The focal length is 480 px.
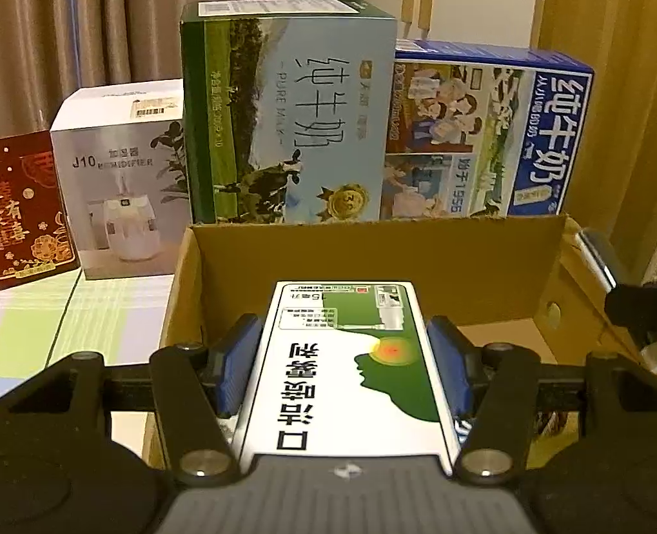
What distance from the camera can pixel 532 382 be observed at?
85mm

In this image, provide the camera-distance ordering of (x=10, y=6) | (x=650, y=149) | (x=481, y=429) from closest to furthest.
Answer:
(x=481, y=429)
(x=650, y=149)
(x=10, y=6)

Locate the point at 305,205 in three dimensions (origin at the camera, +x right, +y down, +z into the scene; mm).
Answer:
(-24, -65, 506)

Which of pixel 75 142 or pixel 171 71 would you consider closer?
pixel 75 142

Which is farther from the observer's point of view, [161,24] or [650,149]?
[161,24]

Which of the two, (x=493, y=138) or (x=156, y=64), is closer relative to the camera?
(x=493, y=138)

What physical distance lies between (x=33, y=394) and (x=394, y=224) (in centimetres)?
32.7

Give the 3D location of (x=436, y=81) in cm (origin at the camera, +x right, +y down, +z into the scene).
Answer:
(11.8, -20.2, 49.1)

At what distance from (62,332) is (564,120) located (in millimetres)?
629

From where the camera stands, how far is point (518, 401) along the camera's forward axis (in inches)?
3.11

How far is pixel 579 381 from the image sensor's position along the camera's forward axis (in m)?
0.086

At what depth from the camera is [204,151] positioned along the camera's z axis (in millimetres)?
438

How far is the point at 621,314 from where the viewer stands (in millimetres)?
173

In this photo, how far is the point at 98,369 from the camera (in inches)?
3.54

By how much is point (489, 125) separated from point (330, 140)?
0.204 meters

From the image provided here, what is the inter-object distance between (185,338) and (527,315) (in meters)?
0.341

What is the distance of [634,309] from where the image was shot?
0.548ft

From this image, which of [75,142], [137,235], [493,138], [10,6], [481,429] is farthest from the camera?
[10,6]

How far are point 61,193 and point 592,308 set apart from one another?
50.8 centimetres

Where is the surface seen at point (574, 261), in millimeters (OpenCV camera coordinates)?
(218, 0, 389)

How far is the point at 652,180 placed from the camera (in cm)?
80.6

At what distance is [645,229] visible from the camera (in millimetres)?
888

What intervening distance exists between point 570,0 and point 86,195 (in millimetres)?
670
